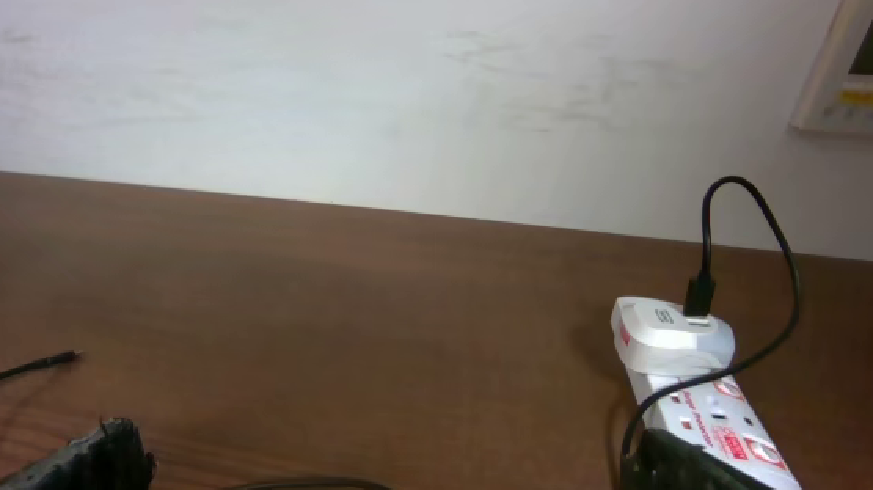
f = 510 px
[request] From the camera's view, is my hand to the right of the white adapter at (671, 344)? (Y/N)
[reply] N
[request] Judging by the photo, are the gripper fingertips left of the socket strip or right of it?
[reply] left
